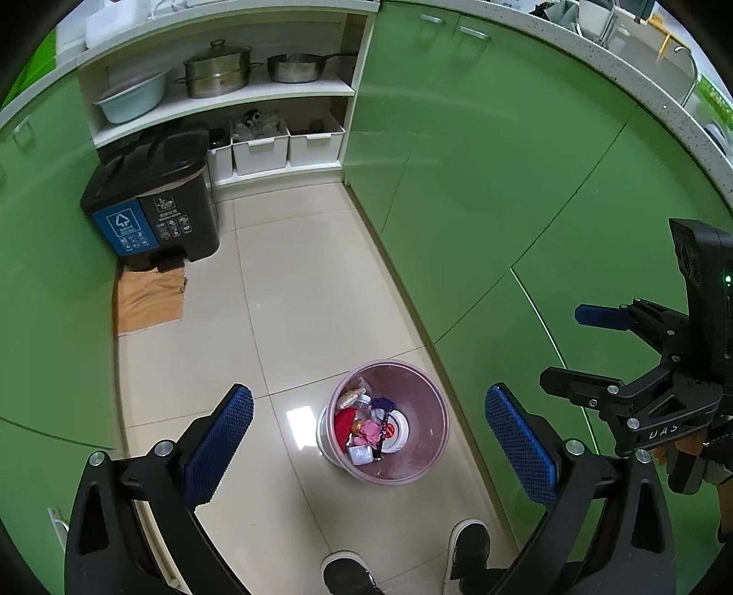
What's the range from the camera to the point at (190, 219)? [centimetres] approximately 66.6 centimetres
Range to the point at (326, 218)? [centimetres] approximately 99.4 centimetres
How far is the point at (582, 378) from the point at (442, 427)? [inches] approximately 14.4 inches
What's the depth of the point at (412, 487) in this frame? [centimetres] approximately 61.4 centimetres
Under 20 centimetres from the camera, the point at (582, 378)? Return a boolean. true
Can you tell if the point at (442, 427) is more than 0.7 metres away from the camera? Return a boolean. false
